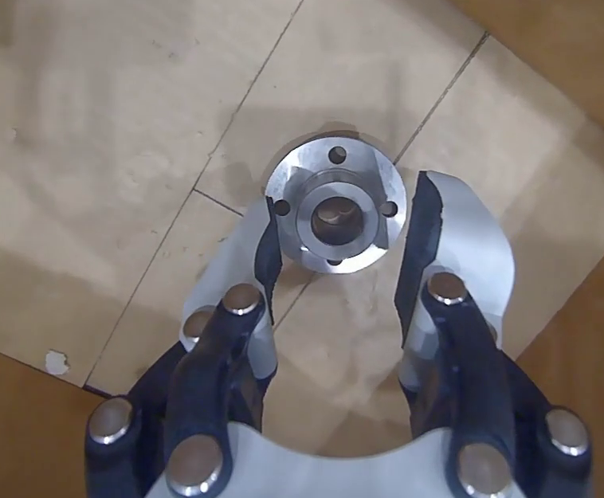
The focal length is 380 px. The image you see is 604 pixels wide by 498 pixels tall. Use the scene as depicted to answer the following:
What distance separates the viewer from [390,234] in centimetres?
14.8

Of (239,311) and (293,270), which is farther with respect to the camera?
(293,270)

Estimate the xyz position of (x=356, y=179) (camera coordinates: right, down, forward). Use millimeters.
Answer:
(18, -24, 136)

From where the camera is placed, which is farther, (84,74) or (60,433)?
(60,433)

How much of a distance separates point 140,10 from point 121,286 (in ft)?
0.347

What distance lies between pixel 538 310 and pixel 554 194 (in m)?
0.058

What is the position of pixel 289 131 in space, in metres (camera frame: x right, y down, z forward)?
(-0.006, -0.043, 0.141)

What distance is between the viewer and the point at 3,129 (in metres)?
0.142

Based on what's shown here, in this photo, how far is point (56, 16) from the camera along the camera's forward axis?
126 mm

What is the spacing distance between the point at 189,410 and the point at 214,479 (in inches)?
0.56

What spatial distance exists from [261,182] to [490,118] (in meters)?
0.093

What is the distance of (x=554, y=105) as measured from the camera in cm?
13.5

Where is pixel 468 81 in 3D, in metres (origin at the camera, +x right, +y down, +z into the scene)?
(0.062, -0.062, 0.132)

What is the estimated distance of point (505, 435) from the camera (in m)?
0.062

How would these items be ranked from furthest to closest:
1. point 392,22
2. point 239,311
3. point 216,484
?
1. point 392,22
2. point 239,311
3. point 216,484

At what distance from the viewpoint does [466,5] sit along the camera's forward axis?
115mm

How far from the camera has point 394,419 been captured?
0.200 m

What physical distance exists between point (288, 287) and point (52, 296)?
9.6cm

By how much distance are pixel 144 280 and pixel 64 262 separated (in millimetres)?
31

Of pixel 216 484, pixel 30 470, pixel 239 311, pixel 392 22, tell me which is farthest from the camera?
pixel 30 470

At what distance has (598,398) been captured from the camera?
0.463 feet

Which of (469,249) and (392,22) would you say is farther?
(392,22)

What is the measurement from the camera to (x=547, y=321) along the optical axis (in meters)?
0.176
